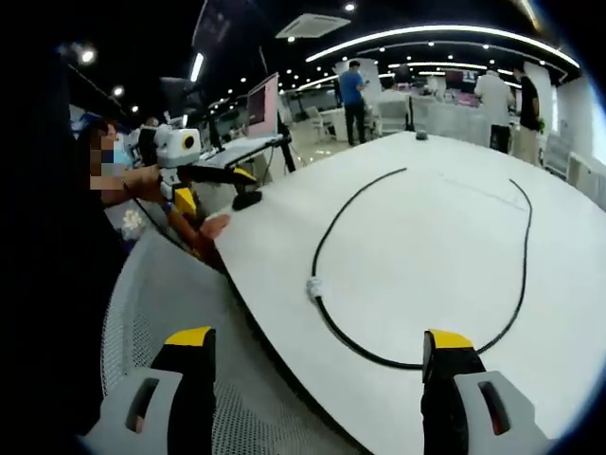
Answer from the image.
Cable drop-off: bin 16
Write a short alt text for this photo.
A wide-angle view from a gripper shows a black cable curved across a white table in a busy indoor workspace.

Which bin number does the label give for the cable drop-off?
The label gives bin 16 for the cable drop-off.

Need depth of the point at pixel (312, 287) from the camera. (Unit: centimetres) Just the number.
30.2

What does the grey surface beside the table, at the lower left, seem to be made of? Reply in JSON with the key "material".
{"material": "mesh"}

Is it the spot at pixel (446, 156) or the spot at pixel (147, 178) that's closer to the camera?
spot at pixel (147, 178)

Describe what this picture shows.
Two gripper jaws with yellow tips reach towards a white table holding a loosely curved dark cable, while several people stand in a bright-lit room with a black ceiling behind it.

